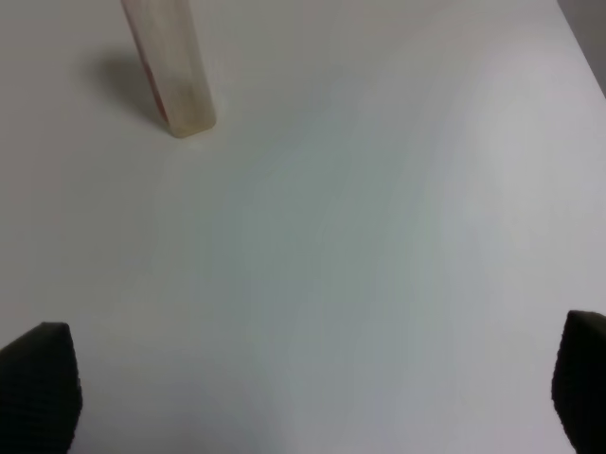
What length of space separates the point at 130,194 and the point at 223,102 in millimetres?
136

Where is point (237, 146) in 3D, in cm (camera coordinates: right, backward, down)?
(-5.8, -52.1, -7.7)

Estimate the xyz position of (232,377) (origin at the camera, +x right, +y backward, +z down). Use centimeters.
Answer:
(-4.6, -38.6, 9.9)

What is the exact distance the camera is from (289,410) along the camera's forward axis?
1.221ft

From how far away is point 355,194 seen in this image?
48.3 centimetres

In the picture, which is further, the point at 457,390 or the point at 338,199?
the point at 338,199

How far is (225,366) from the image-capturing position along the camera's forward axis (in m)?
0.392

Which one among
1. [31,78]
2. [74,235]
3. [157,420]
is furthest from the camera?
[31,78]

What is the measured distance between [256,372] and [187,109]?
242 mm

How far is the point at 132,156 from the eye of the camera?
0.515 metres

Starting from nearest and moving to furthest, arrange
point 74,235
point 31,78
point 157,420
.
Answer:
point 157,420 → point 74,235 → point 31,78

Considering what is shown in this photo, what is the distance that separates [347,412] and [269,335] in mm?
77

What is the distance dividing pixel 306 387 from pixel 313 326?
4.5cm

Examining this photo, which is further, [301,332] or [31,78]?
[31,78]

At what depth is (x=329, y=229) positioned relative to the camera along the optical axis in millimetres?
462

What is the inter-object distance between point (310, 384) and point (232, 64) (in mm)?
352

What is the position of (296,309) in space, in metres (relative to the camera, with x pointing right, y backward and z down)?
(-0.003, -0.417, 0.058)

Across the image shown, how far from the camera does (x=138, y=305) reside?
0.422 metres

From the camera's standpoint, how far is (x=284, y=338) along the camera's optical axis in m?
0.404

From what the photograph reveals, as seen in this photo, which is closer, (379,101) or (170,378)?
(170,378)

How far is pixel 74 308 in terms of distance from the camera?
42.1cm

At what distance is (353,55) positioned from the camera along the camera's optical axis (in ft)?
1.960

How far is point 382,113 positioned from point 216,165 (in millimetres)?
165
